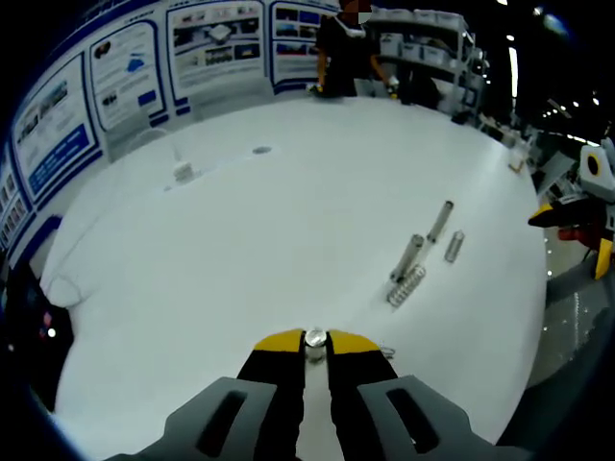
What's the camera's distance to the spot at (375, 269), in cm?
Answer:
around 20 centimetres
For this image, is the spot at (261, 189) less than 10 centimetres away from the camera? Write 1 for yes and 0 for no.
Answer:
0
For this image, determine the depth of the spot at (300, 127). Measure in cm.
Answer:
around 52 centimetres
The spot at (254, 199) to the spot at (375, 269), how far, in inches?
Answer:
around 7 inches
